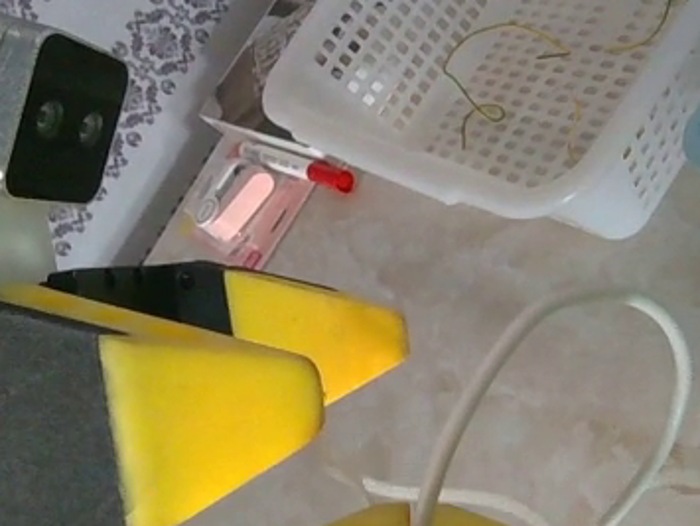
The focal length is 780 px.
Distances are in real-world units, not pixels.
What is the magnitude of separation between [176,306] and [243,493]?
0.268m

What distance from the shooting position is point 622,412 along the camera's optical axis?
35.2 centimetres

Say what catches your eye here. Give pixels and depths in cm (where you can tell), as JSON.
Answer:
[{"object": "white cable", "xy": [600, 300]}, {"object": "white basket", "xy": [422, 28], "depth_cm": 51.3}]

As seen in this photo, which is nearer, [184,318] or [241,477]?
[241,477]

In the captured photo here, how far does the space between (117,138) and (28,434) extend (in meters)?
0.638

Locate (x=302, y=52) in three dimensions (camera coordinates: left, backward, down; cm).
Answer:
(2.9, -48.5, -13.1)

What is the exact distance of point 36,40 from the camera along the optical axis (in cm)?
18.6

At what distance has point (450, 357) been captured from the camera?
1.419 ft

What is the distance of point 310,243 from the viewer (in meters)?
0.561

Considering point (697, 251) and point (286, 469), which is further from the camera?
point (286, 469)

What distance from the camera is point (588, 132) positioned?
1.414ft

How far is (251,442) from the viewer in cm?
13.6

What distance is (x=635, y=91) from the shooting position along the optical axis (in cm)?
29.6

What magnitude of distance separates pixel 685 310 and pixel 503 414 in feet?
0.339

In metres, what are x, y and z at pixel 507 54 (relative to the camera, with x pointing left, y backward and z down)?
(-0.105, -0.506, -0.138)

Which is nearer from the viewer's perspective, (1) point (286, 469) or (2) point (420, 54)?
(1) point (286, 469)

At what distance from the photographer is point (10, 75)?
18.6cm

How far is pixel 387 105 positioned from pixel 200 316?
299mm
